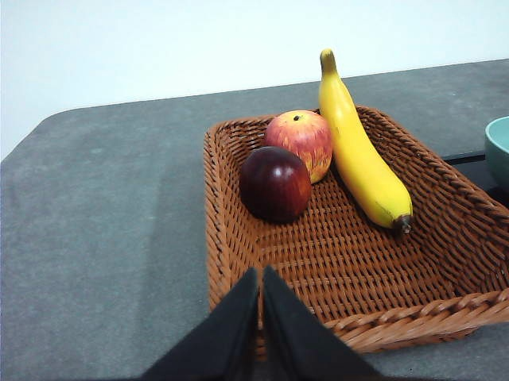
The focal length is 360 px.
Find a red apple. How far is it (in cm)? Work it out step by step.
Position in the image: (301, 141)
Endpoints: (278, 116), (330, 161)
Size in pixels = √((330 - 278)² + (161 - 116)²) = 69 px
Real size ≈ 6.9 cm
Depth = focal length × real size / size in pixels = 360 × 6.9 / 69 = 36.0 cm
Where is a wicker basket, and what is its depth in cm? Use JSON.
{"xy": [445, 238], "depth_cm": 26.8}
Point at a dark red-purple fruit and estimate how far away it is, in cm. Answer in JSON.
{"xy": [275, 182], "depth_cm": 29.7}
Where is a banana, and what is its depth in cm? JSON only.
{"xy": [362, 159], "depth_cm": 32.9}
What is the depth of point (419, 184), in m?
0.302
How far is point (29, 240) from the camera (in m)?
0.348
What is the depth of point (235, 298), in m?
0.098
